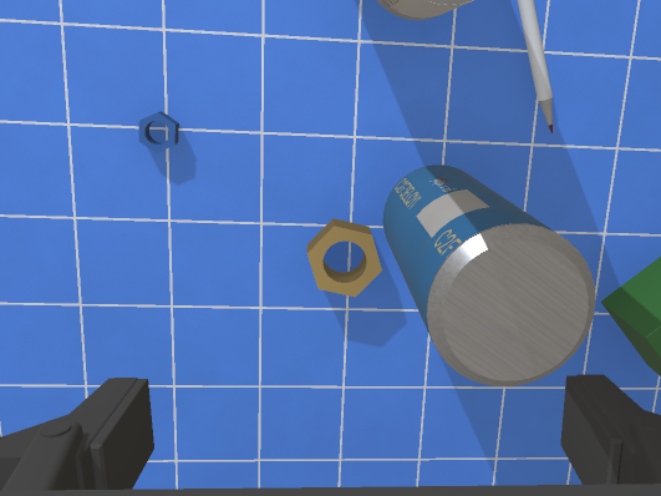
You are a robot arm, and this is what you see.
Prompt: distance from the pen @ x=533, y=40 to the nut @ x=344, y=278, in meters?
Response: Best guess: 0.143 meters.

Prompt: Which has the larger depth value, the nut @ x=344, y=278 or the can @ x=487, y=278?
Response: The more distant is the nut.

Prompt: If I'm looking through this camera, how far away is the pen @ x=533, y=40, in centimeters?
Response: Approximately 29.3 centimeters.

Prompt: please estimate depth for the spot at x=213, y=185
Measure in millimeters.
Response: About 314 millimeters from the camera.

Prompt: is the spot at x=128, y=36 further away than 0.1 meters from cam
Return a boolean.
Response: true

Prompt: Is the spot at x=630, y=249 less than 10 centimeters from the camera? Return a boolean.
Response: false

